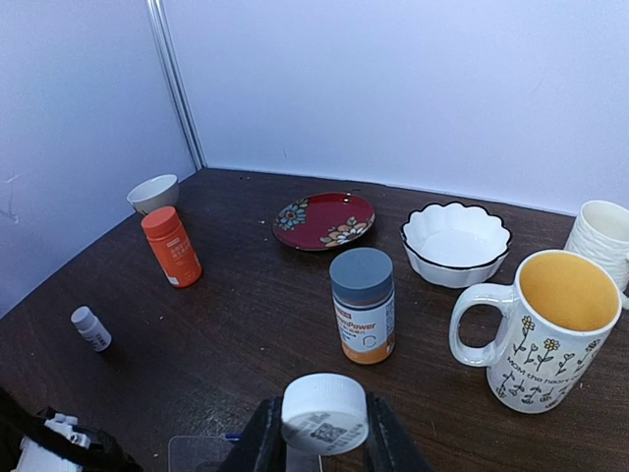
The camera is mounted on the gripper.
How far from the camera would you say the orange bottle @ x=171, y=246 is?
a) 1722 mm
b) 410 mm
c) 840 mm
b)
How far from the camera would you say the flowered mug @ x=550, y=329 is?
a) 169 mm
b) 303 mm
a)
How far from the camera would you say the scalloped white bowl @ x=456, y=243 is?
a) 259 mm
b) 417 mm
b)
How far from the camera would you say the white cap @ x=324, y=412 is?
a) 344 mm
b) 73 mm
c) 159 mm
b)
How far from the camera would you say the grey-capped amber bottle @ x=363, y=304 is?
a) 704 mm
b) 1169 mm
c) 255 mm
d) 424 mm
c)
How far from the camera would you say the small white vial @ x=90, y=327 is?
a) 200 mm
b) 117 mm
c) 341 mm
c)
